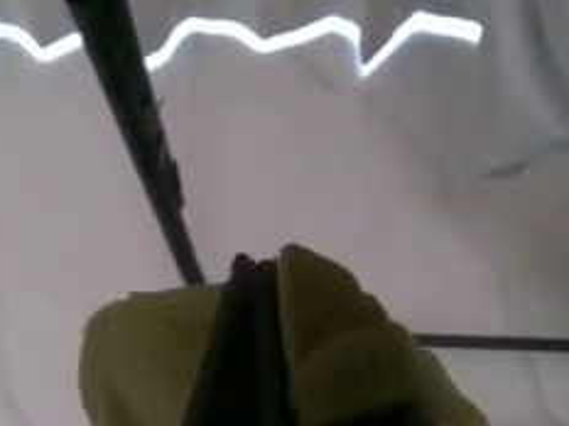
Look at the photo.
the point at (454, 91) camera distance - 143 cm
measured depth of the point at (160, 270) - 128 cm
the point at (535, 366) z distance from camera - 117 cm
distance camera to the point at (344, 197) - 135 cm
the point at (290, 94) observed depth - 146 cm
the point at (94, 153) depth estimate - 142 cm
